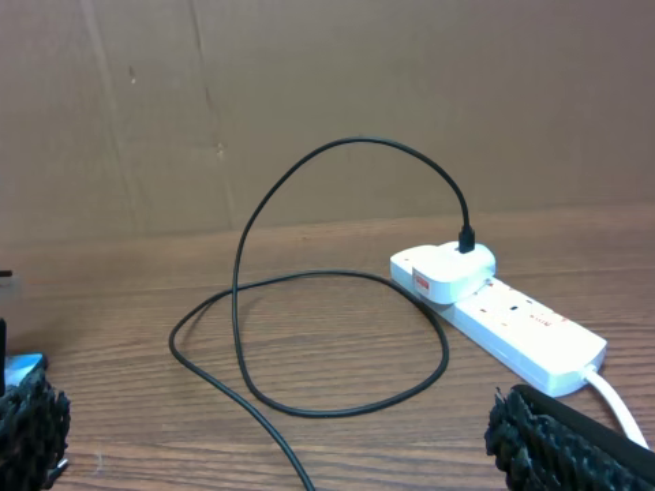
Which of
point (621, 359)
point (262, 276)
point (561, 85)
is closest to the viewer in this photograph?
point (621, 359)

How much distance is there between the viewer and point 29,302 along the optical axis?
1.647 ft

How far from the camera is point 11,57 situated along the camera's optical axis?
55.1 cm

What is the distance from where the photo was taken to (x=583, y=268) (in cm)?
47.3

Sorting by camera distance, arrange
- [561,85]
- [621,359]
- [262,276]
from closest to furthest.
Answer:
1. [621,359]
2. [262,276]
3. [561,85]

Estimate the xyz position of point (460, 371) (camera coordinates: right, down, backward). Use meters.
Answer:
(0.102, 0.098, -0.352)

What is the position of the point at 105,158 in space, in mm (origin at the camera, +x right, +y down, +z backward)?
(-318, -124, -607)

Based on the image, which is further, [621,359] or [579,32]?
[579,32]

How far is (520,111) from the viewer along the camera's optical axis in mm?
564

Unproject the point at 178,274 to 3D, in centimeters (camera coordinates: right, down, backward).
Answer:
(-18.5, 3.6, -53.5)

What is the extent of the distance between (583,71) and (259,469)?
0.555m

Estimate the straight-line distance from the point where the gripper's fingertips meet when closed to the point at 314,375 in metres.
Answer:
0.275

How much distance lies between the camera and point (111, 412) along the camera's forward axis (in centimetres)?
33.7

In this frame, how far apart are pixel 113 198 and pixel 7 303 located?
0.204 metres

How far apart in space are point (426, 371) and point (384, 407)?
0.167 feet

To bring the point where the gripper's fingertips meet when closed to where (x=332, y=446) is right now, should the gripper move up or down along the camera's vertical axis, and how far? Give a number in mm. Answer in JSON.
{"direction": "down", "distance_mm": 101}

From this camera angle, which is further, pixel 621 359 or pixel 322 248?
pixel 322 248

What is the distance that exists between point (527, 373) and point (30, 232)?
2.316 feet

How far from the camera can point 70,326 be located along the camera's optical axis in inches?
17.72

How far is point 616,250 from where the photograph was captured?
0.498m

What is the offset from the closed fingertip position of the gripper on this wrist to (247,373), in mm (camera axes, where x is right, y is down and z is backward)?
(-59, 72, -272)

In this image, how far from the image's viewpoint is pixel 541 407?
8.7cm

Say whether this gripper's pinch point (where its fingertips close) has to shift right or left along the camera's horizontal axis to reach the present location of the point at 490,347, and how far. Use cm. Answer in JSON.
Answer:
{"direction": "right", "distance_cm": 13.7}

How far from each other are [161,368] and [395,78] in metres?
0.426

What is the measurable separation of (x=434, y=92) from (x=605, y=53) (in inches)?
7.54

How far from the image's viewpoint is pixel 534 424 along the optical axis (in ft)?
0.288
